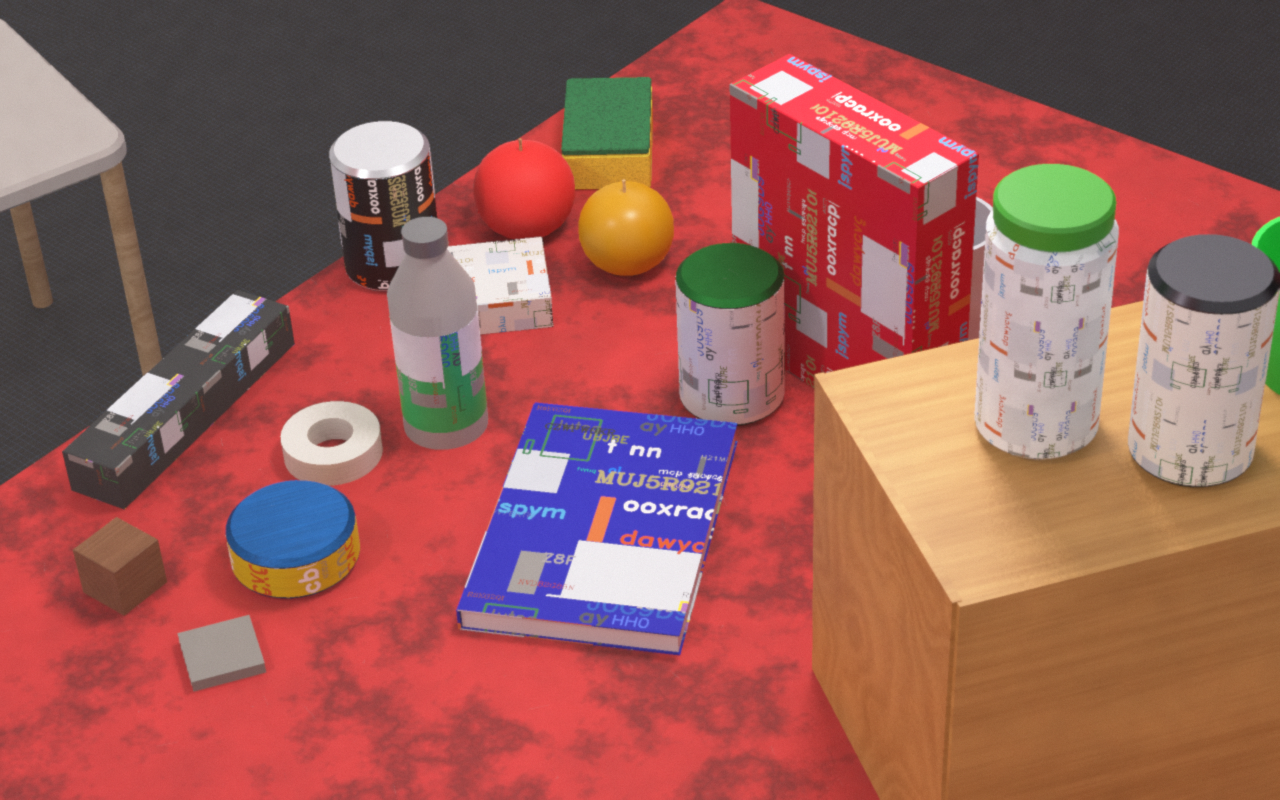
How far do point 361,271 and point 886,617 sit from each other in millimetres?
639

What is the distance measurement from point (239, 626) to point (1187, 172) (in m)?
0.846

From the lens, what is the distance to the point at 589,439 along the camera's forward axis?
1671 mm

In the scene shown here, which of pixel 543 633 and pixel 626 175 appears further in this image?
pixel 626 175

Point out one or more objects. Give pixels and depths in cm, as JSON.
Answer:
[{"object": "book", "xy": [601, 529], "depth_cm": 159.9}, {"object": "box", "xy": [508, 284], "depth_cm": 179.6}]

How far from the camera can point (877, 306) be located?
5.350 ft

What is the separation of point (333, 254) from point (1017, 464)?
2323mm

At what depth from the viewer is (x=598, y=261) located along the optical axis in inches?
71.76

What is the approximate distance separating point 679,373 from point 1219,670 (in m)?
0.513

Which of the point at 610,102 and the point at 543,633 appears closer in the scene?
the point at 543,633

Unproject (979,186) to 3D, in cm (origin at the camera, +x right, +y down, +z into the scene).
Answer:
(26.7, -16.8, 192.2)

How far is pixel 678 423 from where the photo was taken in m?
1.681

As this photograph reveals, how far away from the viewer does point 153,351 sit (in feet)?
10.211

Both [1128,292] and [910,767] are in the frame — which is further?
[1128,292]

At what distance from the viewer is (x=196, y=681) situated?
59.77 inches

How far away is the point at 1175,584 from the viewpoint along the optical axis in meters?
1.262

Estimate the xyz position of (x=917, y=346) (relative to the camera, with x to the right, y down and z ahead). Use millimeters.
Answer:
(185, -36, 1626)

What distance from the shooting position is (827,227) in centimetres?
163.4
